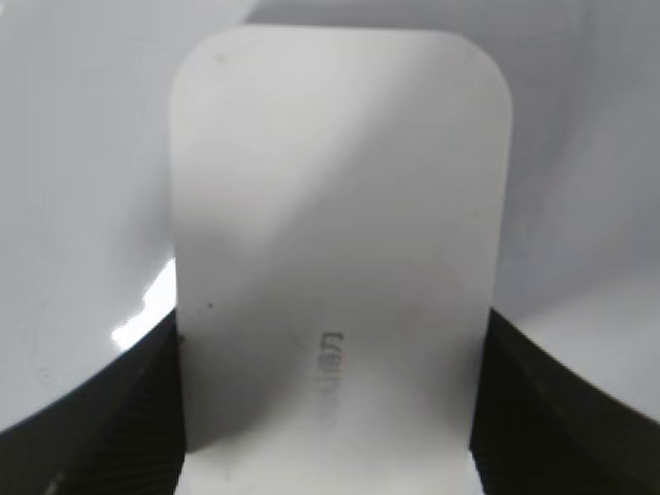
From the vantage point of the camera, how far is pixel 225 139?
9.6cm

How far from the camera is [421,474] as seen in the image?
0.110 m

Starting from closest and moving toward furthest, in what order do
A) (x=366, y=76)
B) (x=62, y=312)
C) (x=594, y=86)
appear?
1. (x=366, y=76)
2. (x=594, y=86)
3. (x=62, y=312)

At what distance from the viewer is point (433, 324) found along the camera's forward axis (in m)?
0.104

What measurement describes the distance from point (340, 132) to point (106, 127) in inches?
2.65

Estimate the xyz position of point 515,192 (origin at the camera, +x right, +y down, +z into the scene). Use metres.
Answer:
(0.046, -0.009, 0.128)

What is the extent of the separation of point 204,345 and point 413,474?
5.3 centimetres

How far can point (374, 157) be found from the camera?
96mm

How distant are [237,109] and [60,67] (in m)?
0.060

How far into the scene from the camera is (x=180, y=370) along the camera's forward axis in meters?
0.099

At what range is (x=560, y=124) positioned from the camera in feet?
0.400

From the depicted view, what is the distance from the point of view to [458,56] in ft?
0.299

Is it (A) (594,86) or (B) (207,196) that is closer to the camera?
(B) (207,196)

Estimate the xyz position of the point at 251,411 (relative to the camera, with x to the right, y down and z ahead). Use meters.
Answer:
(-0.018, 0.040, 0.110)

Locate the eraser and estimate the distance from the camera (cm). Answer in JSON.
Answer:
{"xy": [330, 236], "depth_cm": 10.1}

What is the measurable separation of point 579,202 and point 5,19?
5.77 inches

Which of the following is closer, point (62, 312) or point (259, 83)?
point (259, 83)

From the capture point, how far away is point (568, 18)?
4.52 inches
